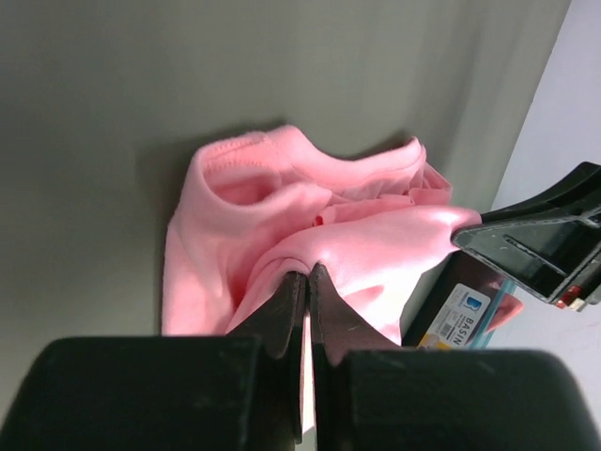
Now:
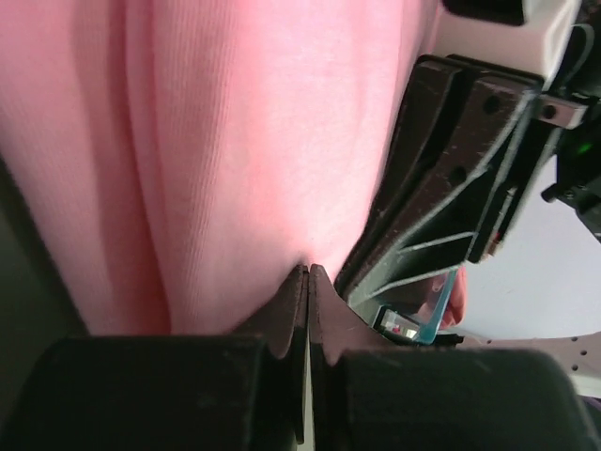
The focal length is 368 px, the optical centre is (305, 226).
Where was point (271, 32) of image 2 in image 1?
hidden
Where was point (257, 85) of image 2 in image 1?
hidden
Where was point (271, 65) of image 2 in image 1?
hidden
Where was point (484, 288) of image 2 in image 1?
hidden
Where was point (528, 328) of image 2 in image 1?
out of view
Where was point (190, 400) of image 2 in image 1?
on the gripper
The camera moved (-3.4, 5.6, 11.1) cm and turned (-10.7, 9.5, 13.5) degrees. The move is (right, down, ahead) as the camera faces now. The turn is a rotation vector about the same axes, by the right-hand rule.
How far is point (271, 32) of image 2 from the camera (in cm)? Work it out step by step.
Same point in image 1: hidden, so can't triangulate
Depth ≈ 10.6 cm
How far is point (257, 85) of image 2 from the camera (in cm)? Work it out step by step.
Same point in image 1: hidden, so can't triangulate
Depth ≈ 10.8 cm
